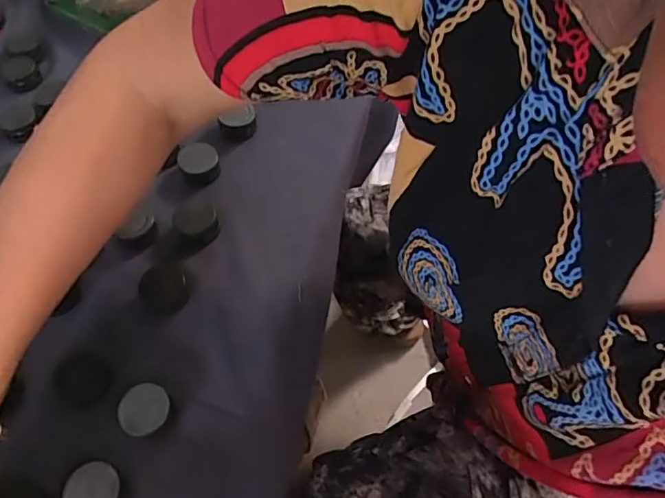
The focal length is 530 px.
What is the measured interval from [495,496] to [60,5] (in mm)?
623

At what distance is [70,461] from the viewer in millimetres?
333

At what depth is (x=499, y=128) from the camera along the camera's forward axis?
0.232m

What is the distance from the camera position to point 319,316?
1.299 ft

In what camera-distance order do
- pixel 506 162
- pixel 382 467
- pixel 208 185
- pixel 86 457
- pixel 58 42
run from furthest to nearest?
pixel 58 42, pixel 208 185, pixel 382 467, pixel 86 457, pixel 506 162

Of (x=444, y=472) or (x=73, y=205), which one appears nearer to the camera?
(x=73, y=205)

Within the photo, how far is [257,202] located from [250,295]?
0.268ft

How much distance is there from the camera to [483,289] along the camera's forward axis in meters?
0.434

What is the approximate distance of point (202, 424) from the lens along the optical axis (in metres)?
0.350

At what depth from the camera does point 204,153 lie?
17.39 inches

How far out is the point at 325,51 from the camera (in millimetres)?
259

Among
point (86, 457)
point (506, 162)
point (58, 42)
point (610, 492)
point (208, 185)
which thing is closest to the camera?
point (506, 162)

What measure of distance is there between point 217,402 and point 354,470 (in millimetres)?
109

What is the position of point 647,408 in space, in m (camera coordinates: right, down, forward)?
(0.133, 0.067, 0.226)

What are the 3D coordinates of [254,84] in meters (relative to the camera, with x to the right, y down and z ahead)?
(-0.041, -0.087, 0.281)

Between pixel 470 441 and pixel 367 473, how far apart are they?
0.298ft

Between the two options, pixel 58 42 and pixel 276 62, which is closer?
pixel 276 62

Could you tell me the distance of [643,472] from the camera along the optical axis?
0.815ft

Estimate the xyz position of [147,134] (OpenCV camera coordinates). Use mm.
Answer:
(-103, -64, 298)

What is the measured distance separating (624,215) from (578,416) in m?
0.121

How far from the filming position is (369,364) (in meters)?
0.860

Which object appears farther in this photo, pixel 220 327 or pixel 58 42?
pixel 58 42

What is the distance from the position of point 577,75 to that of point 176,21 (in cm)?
21.2
